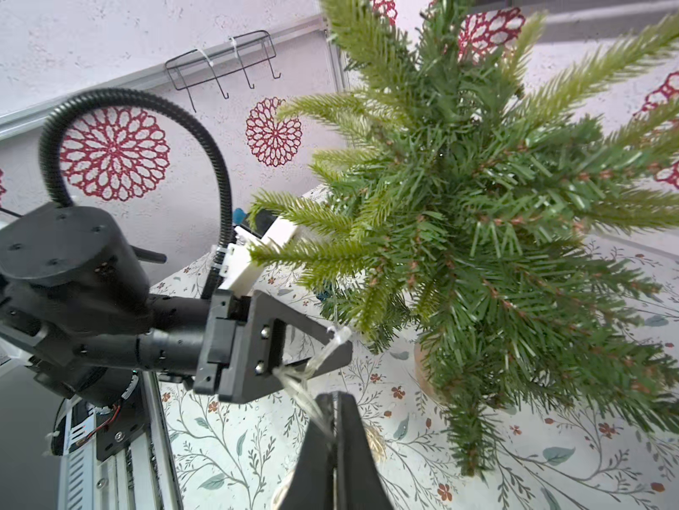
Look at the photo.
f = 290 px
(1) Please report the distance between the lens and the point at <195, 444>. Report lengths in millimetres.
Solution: 396 millimetres
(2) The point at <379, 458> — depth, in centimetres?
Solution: 33.7 centimetres
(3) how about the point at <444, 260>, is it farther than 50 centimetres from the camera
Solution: no
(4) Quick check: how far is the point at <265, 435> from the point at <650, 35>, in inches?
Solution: 19.1 inches
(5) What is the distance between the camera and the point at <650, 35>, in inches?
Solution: 5.9 inches
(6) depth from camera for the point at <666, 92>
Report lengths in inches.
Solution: 15.3 inches
